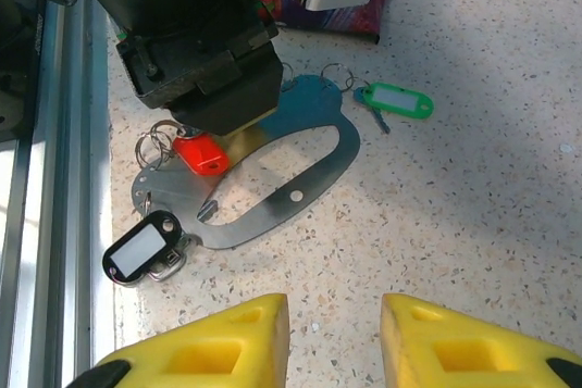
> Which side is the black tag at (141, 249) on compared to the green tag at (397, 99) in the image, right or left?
Left
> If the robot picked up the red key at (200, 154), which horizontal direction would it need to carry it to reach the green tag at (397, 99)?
Right
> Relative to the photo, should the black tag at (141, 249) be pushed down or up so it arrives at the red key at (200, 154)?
Up
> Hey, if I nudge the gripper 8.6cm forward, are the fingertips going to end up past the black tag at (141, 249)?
No
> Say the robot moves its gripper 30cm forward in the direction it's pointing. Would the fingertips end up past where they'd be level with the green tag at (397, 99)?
Yes
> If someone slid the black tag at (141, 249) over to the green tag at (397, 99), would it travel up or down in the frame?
Up
